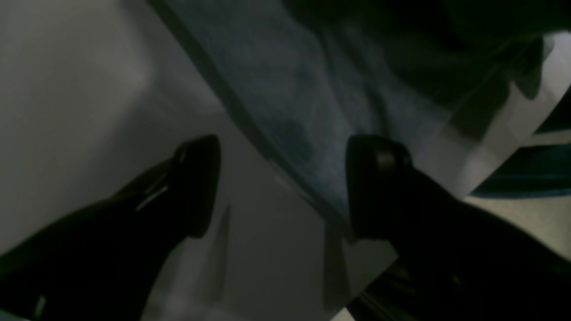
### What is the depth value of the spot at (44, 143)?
approx. 127 millimetres

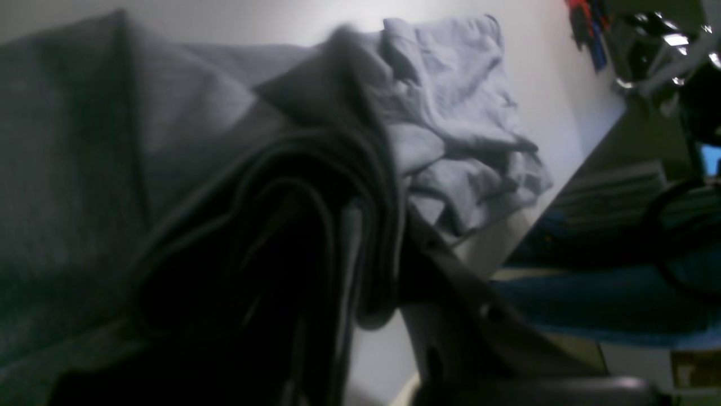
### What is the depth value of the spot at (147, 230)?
approx. 124 millimetres

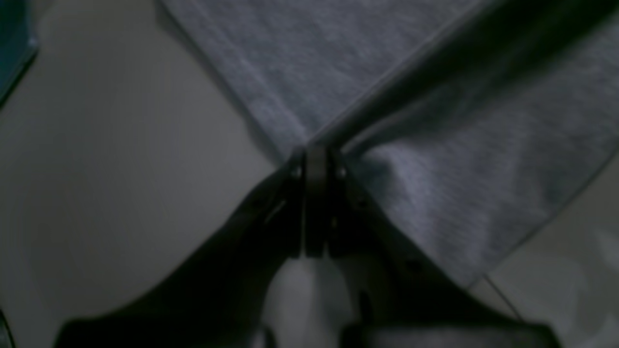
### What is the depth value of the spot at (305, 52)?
approx. 169 millimetres

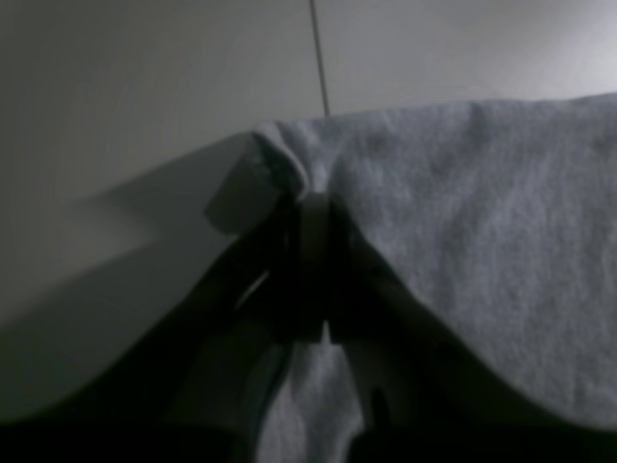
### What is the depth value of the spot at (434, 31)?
approx. 124 millimetres

